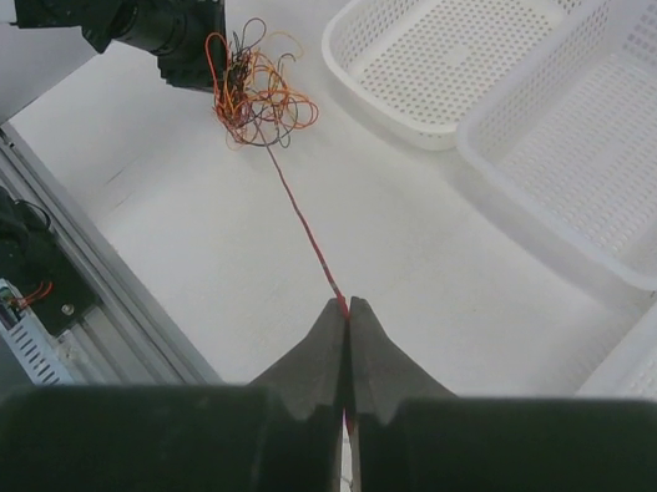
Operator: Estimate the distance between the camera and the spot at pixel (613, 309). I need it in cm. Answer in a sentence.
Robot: By my estimate, the spot at pixel (613, 309) is 52.8 cm from the camera.
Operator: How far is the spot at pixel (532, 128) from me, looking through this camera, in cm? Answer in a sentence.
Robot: The range from the camera to the spot at pixel (532, 128) is 62.0 cm.
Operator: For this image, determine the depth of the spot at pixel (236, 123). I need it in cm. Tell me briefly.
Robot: The spot at pixel (236, 123) sits 63.7 cm from the camera.
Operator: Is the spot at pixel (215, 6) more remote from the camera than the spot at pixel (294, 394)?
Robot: yes
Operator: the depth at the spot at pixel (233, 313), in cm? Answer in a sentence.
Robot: The range from the camera to the spot at pixel (233, 313) is 58.7 cm.
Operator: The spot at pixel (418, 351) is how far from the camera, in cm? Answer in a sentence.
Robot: The spot at pixel (418, 351) lies at roughly 54.1 cm from the camera.
